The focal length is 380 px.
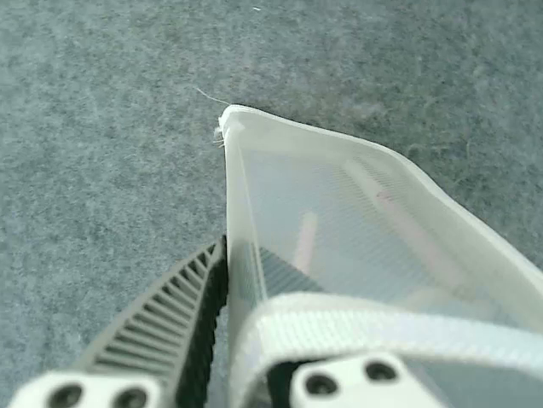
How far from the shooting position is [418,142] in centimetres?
29.5

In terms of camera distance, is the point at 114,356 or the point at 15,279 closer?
the point at 114,356

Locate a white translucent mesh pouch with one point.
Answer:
(356, 221)

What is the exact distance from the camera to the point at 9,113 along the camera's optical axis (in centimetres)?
25.9

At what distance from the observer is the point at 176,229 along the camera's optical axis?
0.27m

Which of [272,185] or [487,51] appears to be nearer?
[272,185]

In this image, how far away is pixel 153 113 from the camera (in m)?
0.27

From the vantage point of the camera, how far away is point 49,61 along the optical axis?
0.26m

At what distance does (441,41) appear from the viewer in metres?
0.30

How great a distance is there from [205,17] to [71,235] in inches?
7.01

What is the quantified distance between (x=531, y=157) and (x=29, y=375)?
0.40m

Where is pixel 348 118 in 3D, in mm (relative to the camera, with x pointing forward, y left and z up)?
(288, -57, 64)

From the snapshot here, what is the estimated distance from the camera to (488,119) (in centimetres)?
30.4

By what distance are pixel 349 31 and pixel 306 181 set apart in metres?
0.12

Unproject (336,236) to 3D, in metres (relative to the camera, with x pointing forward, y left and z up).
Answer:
(0.256, -0.043, -0.021)

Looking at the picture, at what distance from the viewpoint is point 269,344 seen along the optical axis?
8.6 centimetres

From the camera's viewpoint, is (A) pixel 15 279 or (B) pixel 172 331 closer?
(B) pixel 172 331

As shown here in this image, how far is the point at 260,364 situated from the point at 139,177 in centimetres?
21.0
